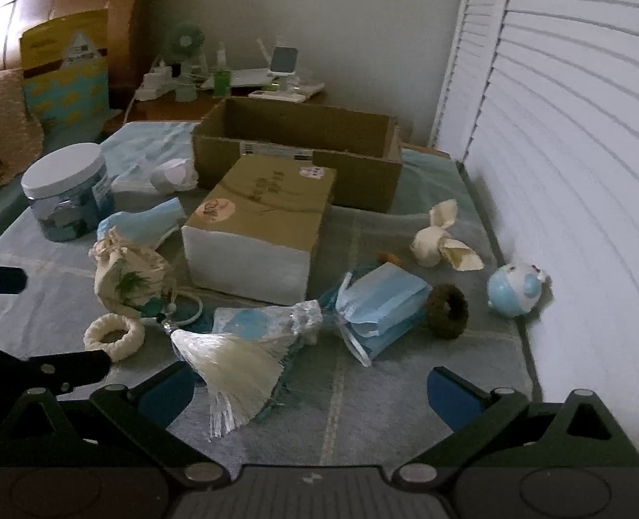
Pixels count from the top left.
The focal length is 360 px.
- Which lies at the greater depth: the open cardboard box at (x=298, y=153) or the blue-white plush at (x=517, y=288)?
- the open cardboard box
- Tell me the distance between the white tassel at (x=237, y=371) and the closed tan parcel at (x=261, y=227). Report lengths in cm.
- 10.0 cm
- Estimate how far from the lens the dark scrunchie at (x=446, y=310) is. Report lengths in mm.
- 264 mm
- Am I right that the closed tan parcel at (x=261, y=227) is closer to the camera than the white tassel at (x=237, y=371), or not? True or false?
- false
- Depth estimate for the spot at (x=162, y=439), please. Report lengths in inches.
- 2.4 in
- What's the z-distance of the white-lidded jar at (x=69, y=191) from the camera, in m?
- 0.290 m
